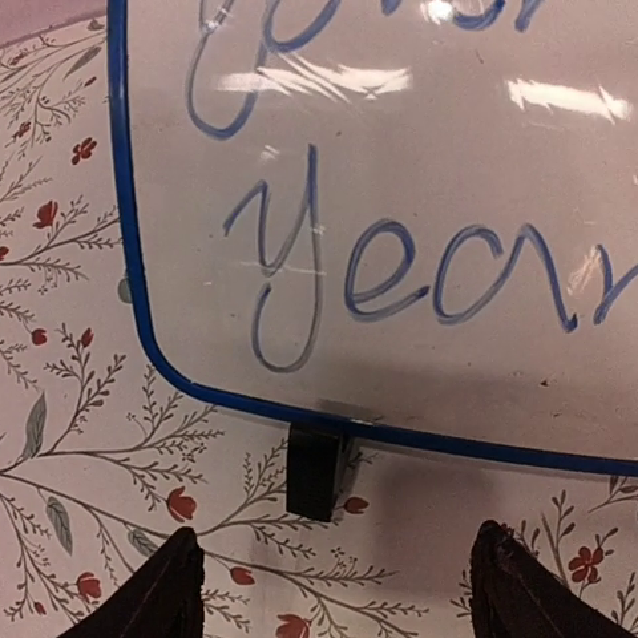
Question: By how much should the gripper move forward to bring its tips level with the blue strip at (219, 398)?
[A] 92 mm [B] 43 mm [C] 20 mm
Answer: B

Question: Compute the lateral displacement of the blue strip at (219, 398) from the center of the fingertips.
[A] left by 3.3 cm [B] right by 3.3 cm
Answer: A

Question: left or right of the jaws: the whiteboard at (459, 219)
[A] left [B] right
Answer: B

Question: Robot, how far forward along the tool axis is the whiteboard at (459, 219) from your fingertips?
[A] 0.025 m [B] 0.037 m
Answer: A

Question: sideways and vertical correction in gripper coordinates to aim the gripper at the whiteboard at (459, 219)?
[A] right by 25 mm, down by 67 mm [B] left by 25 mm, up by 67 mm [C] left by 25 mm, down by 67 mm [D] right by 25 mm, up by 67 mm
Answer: D

